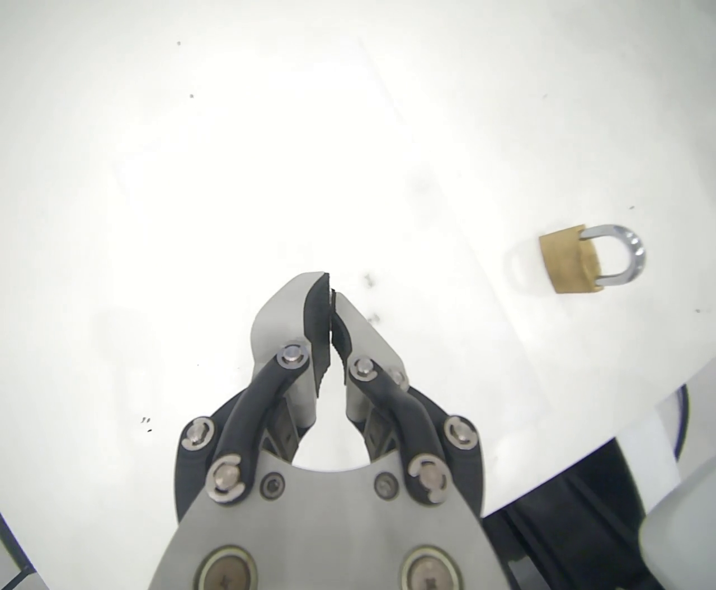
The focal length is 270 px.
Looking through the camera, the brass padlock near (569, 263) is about 173 mm away.
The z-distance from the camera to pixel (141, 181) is 185 mm.
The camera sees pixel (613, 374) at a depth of 197 mm.
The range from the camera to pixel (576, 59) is 195 mm.
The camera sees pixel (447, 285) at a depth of 194 mm.
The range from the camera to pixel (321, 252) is 191 mm.
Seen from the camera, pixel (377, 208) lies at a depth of 191 mm.
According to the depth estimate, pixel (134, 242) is 185 mm from the camera.
